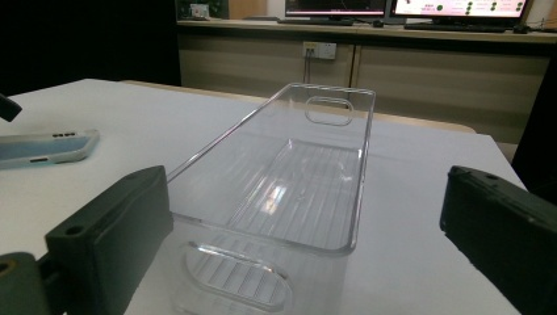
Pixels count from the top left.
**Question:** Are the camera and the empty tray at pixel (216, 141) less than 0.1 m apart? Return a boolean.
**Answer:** False

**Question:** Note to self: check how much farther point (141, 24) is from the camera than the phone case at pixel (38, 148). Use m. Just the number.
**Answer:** 0.820

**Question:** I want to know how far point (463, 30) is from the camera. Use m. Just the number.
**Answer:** 1.283

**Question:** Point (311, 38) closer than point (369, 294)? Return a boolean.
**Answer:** False

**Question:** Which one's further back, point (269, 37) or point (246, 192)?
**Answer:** point (269, 37)

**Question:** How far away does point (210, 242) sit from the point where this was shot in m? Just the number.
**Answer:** 0.127

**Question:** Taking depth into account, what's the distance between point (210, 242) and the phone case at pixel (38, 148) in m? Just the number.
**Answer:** 0.335

